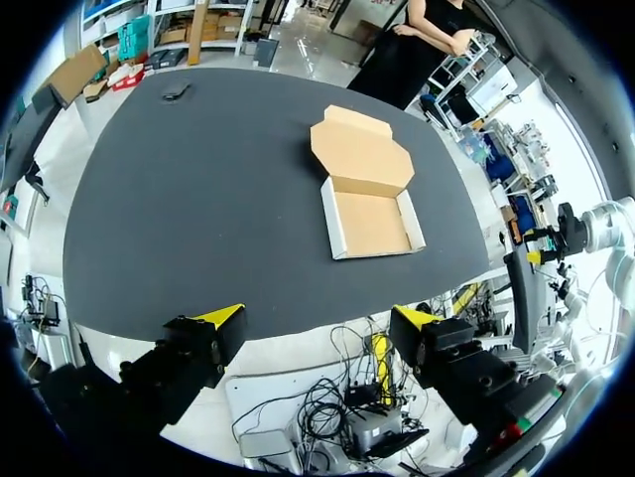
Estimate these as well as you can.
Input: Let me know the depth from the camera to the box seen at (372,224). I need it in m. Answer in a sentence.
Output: In this image, the depth of the box seen at (372,224) is roughly 0.411 m.
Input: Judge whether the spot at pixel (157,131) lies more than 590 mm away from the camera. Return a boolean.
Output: false
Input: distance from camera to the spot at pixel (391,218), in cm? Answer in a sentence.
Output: From the viewpoint of this photo, the spot at pixel (391,218) is 43.8 cm away.
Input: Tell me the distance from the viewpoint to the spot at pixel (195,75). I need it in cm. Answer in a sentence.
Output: The z-distance from the camera to the spot at pixel (195,75) is 39.5 cm.
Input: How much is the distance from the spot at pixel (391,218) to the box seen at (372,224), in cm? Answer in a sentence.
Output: Going straight from the spot at pixel (391,218) to the box seen at (372,224) covers 5.9 cm.
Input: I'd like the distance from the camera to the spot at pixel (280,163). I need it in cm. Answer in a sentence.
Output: The z-distance from the camera to the spot at pixel (280,163) is 38.3 cm.
